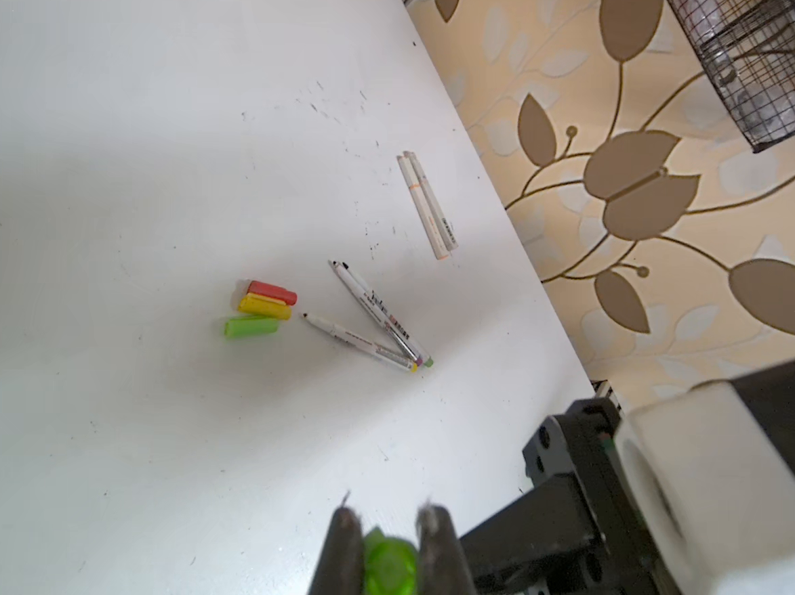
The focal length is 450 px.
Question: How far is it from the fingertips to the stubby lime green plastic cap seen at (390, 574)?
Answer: 0.6 centimetres

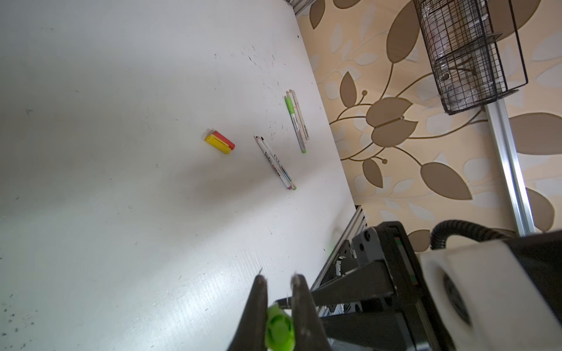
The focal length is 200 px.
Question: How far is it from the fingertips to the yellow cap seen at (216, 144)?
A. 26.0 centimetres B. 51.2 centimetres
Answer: A.

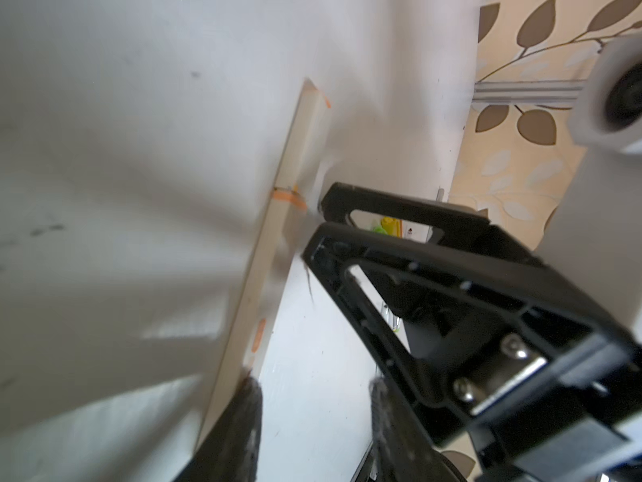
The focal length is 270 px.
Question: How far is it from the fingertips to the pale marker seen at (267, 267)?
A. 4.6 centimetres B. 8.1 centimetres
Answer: A.

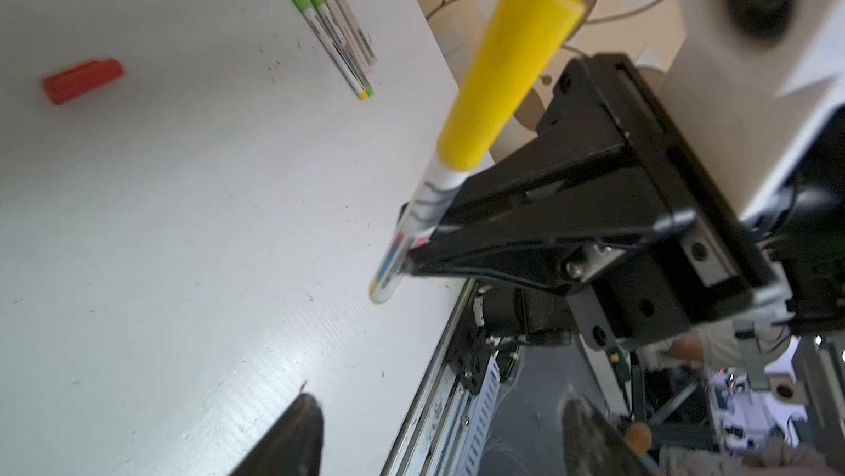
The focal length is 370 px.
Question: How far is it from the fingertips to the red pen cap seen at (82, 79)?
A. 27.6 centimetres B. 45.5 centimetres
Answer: A.

